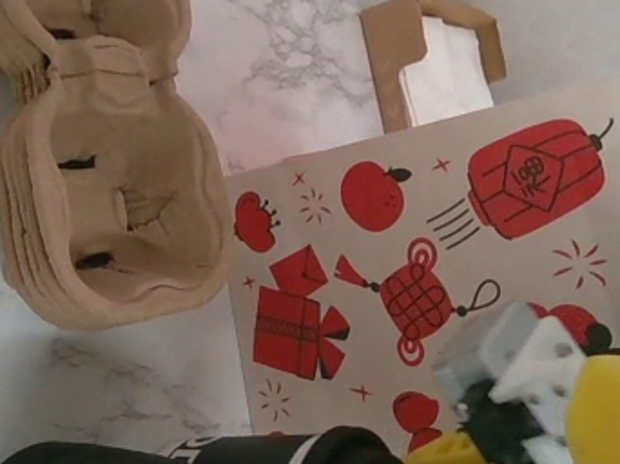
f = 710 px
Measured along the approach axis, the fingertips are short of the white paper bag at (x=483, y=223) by 21.3 cm.
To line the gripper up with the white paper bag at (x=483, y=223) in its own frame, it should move 12.6 cm right and 11.7 cm down.
